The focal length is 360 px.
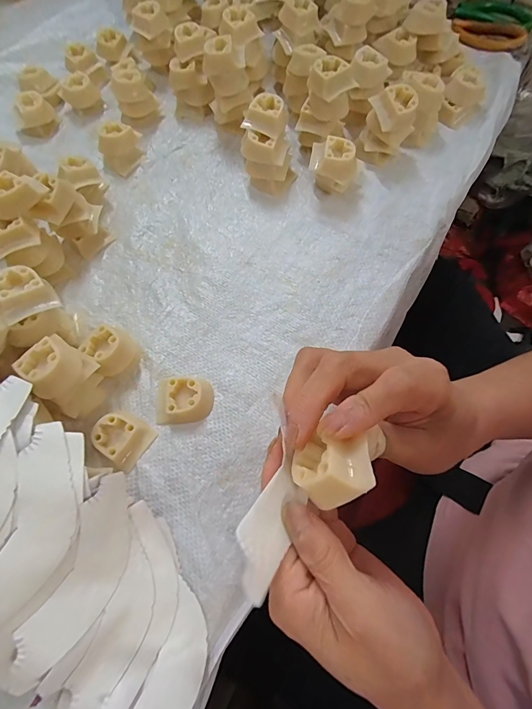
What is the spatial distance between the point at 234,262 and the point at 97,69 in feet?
1.17

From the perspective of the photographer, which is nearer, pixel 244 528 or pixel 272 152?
pixel 244 528

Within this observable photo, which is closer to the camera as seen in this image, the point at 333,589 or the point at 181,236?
the point at 333,589

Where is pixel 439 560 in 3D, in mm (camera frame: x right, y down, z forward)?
(159, 189, 330)

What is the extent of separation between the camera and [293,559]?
0.17 m

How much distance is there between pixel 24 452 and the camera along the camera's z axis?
21.3 centimetres

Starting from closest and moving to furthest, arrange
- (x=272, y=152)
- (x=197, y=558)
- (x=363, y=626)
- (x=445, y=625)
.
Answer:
(x=363, y=626)
(x=197, y=558)
(x=445, y=625)
(x=272, y=152)

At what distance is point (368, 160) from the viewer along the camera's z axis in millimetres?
396

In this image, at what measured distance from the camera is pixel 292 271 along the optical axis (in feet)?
1.14

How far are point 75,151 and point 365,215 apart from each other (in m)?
0.35

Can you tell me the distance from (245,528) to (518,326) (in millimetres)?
1244

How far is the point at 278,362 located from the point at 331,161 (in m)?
0.20

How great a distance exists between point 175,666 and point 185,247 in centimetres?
33.1

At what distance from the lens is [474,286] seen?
44.30 inches

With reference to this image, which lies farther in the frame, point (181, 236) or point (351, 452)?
point (181, 236)

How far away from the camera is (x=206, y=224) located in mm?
374

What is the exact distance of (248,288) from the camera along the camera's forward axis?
0.34 m

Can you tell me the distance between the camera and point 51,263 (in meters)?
0.34

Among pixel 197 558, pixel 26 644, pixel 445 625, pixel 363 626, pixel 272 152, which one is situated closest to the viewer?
pixel 363 626

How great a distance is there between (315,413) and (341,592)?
0.255 feet

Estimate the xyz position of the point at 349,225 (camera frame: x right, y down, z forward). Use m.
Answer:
(0.085, -0.130, 0.365)

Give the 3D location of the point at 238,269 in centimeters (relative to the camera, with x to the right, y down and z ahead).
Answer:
(-2.6, -8.2, 35.1)

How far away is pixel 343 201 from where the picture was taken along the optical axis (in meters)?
0.38
